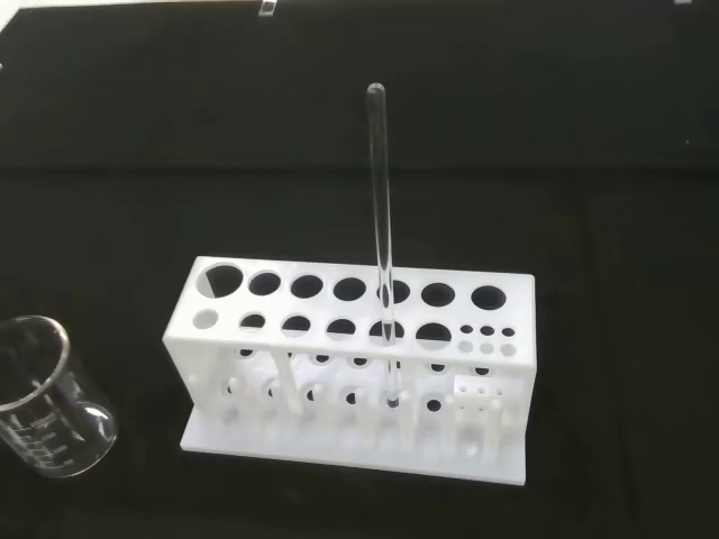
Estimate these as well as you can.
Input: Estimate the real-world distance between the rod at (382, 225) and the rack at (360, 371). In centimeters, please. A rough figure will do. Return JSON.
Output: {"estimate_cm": 17}
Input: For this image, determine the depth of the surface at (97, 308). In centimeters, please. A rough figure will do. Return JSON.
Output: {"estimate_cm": 57}
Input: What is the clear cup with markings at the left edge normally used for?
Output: It is normally used for holding, mixing and roughly measuring liquids.
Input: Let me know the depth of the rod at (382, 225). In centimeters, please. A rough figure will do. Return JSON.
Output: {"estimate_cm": 37}
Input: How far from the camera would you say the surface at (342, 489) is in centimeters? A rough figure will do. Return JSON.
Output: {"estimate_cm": 45}
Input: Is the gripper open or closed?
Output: The gripper can't be seen in this photo, so there is no way to tell.
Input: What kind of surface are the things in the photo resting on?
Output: A plain black surface
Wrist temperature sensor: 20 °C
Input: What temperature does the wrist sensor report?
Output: The wrist sensor reports 20 °C.
